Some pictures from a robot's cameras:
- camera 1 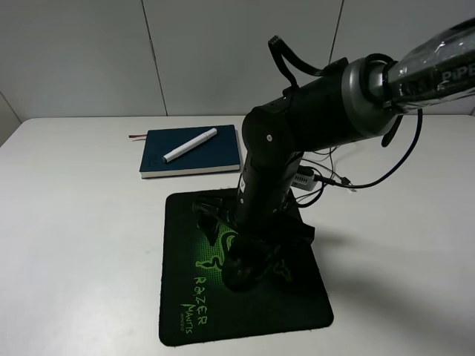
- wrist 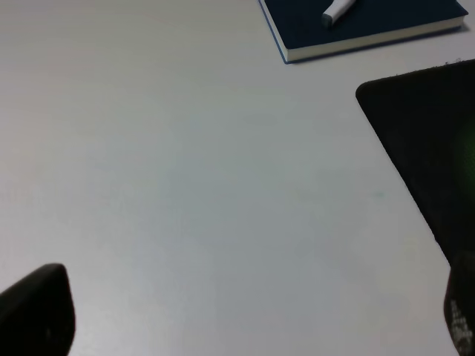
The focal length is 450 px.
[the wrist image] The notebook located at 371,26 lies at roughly 50.7 cm from the camera.
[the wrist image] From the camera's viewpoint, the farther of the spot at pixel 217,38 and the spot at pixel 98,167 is the spot at pixel 217,38.
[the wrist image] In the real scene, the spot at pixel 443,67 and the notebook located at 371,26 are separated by 9.0 cm, point to point.
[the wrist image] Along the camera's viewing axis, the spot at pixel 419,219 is 39.8 cm out.
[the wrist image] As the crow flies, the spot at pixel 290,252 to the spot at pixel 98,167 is 20.0 cm.
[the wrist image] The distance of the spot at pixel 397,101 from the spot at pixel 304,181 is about 13.7 cm.
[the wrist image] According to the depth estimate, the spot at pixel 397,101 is 46.5 cm from the camera.
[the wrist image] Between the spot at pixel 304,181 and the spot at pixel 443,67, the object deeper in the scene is the spot at pixel 443,67.
